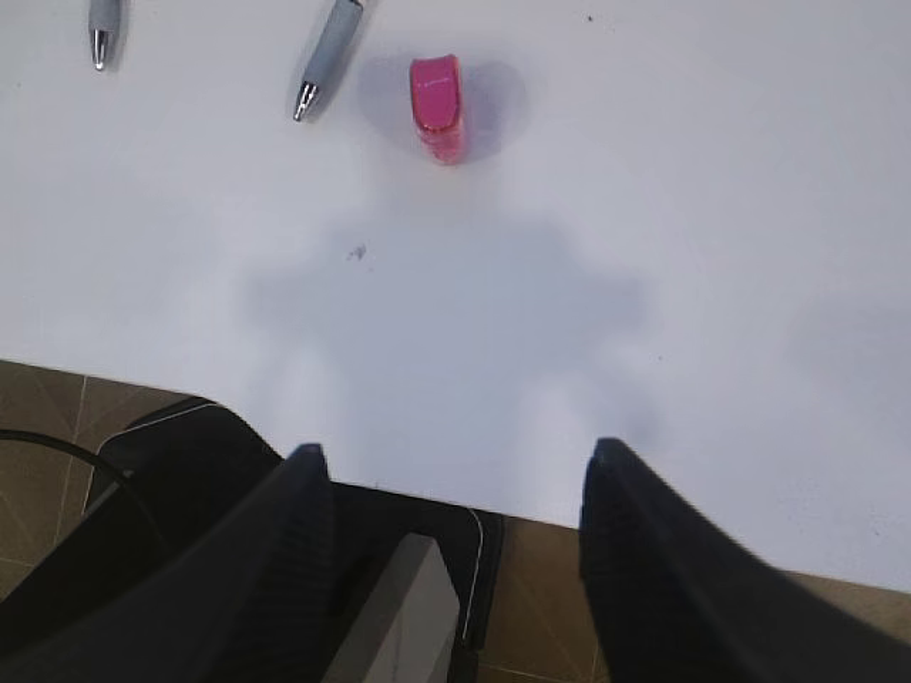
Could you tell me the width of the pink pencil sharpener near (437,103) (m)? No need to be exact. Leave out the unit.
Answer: 0.02
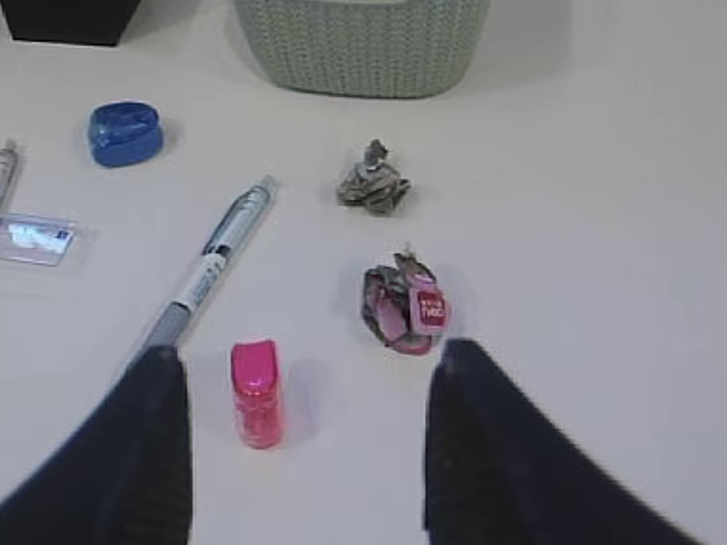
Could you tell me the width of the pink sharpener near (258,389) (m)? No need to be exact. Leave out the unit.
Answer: 0.02
